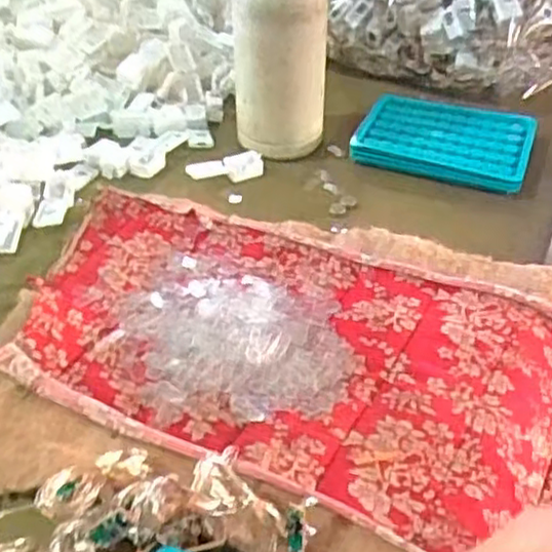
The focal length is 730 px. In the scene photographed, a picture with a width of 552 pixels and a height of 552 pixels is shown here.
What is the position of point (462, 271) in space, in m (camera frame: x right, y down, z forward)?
(0.116, -0.003, 0.448)

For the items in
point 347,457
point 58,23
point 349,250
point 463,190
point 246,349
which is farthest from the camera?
point 58,23

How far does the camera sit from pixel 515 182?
0.52 metres

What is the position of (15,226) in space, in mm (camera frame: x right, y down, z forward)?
(-171, -33, 493)

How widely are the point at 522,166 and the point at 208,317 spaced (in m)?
0.27

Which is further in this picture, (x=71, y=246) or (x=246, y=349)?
(x=71, y=246)

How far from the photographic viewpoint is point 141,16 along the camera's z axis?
0.65 m

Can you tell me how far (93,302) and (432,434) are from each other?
0.684 ft

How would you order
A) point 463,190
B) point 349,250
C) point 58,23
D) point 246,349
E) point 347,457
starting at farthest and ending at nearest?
point 58,23, point 463,190, point 349,250, point 246,349, point 347,457

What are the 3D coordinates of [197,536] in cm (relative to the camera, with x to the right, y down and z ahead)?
(-3.4, 11.2, 31.5)

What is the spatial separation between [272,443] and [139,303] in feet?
0.42

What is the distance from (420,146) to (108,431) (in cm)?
32.3

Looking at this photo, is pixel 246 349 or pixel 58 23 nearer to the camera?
pixel 246 349

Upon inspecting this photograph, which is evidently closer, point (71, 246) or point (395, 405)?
point (395, 405)

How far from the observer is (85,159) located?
1.803 ft

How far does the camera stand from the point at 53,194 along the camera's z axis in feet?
1.74

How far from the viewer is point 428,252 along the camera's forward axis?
45.8cm

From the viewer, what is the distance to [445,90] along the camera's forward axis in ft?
2.12

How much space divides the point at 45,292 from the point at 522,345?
0.28m

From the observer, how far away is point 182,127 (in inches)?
23.42

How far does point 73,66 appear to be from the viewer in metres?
0.61

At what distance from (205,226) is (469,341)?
0.19 m

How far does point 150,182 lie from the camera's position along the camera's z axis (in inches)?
21.74
